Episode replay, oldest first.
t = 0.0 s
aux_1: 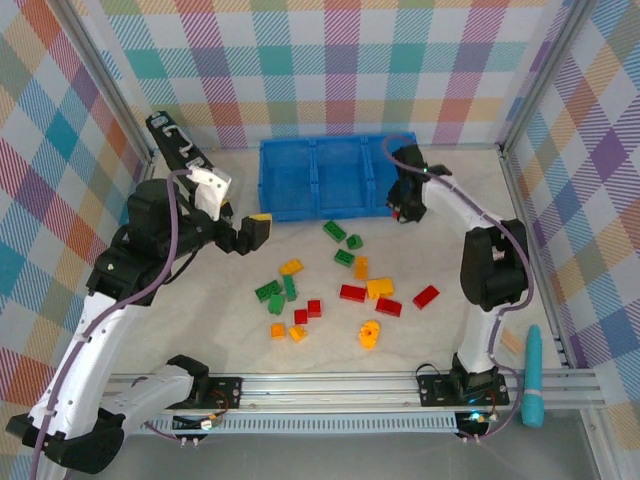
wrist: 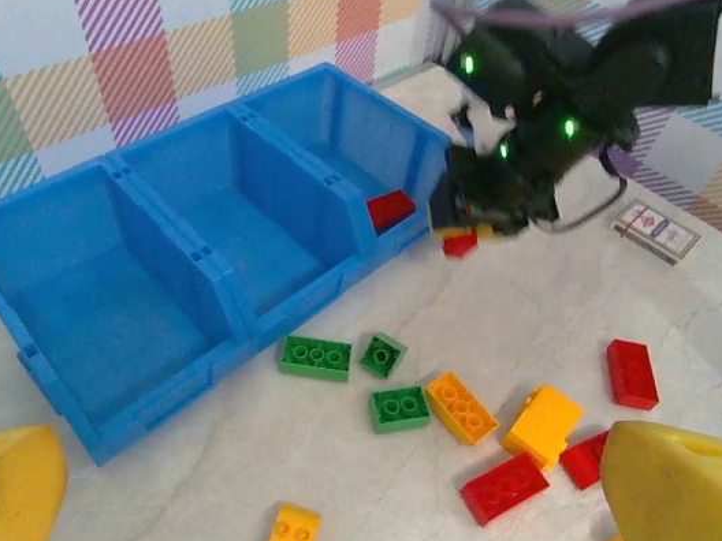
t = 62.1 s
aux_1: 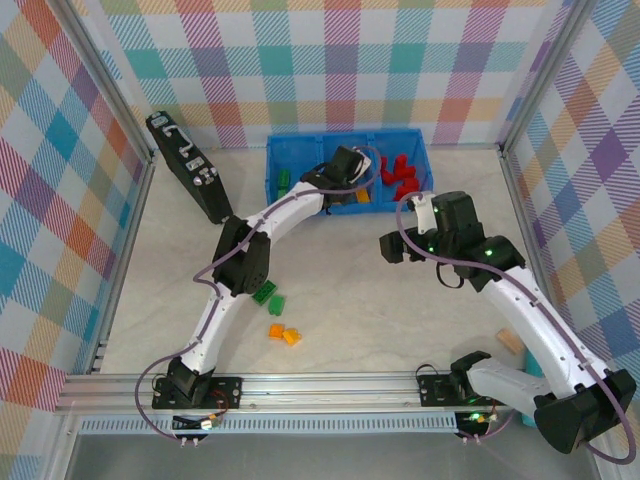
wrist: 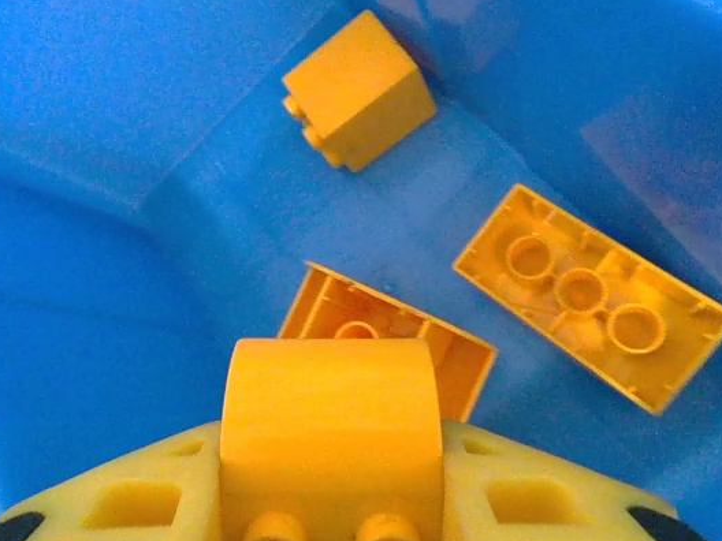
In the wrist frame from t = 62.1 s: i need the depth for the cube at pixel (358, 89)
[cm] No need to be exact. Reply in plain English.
From where the picture was taken, the cube at pixel (358, 89) is about 17 centimeters away.
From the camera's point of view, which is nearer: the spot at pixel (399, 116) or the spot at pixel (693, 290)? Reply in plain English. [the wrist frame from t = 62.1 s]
The nearer to the camera, of the spot at pixel (399, 116) and the spot at pixel (693, 290), is the spot at pixel (693, 290).
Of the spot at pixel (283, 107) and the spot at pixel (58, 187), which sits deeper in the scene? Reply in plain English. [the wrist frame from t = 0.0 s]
Measured from the camera, the farther of the spot at pixel (283, 107) and the spot at pixel (58, 187) is the spot at pixel (283, 107).
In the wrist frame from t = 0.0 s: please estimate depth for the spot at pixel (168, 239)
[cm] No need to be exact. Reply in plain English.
In camera coordinates, the spot at pixel (168, 239) has a depth of 46 centimeters.
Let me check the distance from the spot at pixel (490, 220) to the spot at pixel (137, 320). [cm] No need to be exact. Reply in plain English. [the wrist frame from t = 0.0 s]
The actual distance between the spot at pixel (490, 220) and the spot at pixel (137, 320) is close to 35 centimeters.
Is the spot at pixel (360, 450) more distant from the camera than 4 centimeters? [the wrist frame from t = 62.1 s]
yes
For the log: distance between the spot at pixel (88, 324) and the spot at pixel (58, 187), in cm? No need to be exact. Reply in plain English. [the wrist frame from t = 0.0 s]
Straight-line distance, the spot at pixel (88, 324) to the spot at pixel (58, 187): 14 centimeters.
